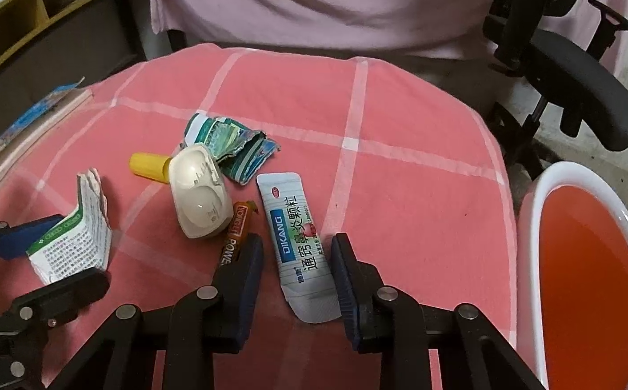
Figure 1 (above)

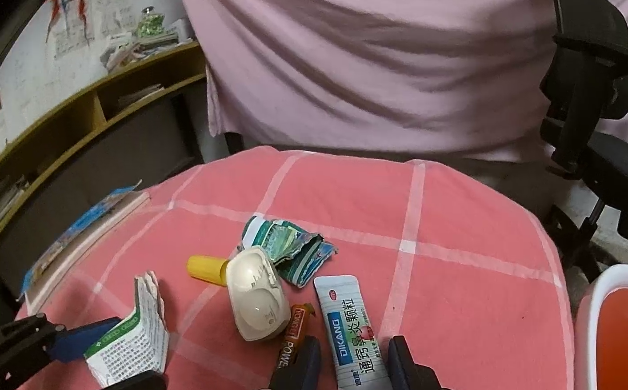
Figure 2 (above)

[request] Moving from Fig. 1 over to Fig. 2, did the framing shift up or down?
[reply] up
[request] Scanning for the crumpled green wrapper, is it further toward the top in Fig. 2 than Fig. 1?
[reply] no
